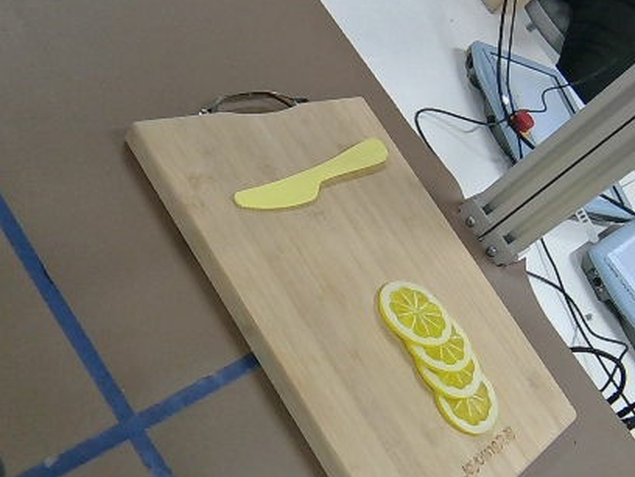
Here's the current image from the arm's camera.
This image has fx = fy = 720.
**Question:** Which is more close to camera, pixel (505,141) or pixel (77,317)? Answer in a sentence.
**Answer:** The closer one is pixel (77,317).

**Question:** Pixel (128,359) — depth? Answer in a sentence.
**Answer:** Pixel (128,359) sits about 15.7 inches away.

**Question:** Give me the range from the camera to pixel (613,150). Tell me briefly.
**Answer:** Around 21.5 inches.

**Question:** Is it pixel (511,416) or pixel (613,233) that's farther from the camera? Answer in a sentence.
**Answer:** The more distant is pixel (613,233).

